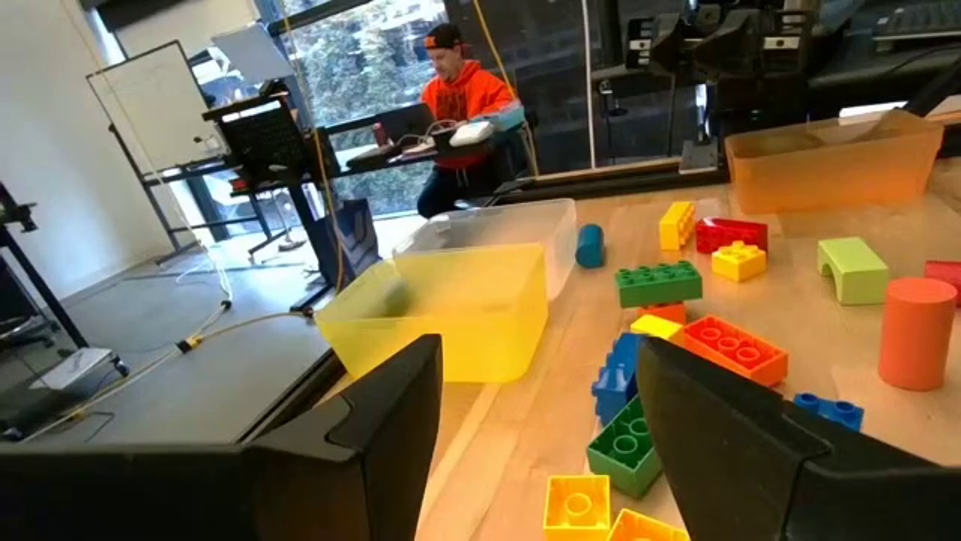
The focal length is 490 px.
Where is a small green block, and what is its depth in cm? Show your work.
Location: (622, 456)
Edge pixels: (606, 426), (656, 473)
Apparent size = sqrt((656 - 606)^2 + (473 - 426)^2) = 69 px
Real size ≈ 3.6 cm
Depth = focal length * real size / apparent size = 490 * 3.6 / 69 = 25.6 cm
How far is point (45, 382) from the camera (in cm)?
254.9
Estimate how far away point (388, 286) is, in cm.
51.0
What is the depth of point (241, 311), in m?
3.18
